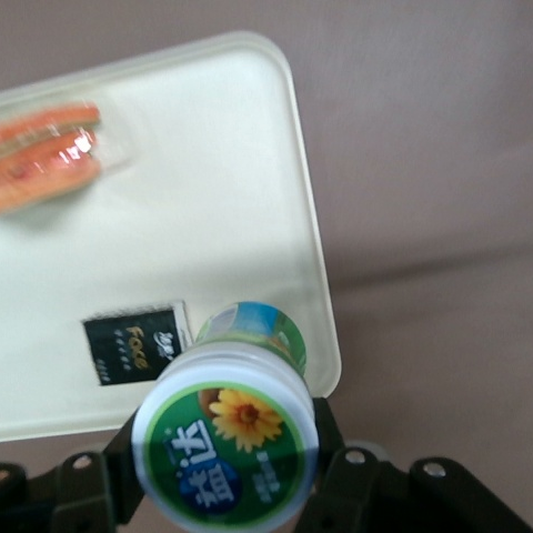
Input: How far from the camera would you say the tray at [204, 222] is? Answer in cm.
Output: 32.0 cm
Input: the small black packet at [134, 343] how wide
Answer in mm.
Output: 75 mm
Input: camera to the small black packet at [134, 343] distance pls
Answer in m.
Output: 0.319 m
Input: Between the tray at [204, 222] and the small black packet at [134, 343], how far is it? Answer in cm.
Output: 10.4 cm
